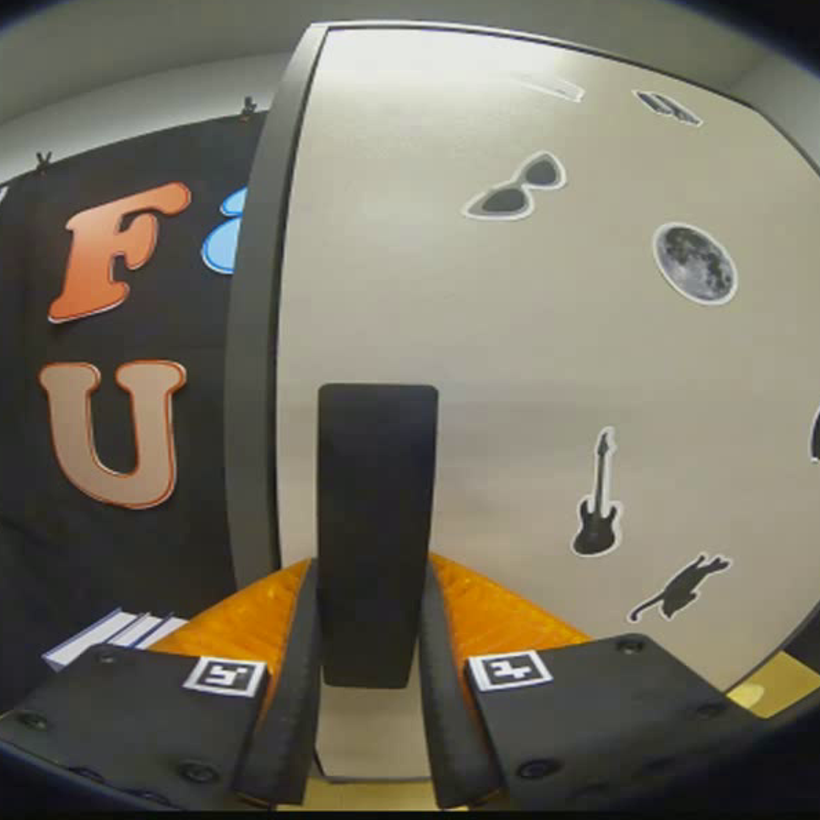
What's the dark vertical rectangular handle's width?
31 millimetres
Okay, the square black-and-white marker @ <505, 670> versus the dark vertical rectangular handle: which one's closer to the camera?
the square black-and-white marker
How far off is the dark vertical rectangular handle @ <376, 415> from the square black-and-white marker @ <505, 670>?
77 millimetres
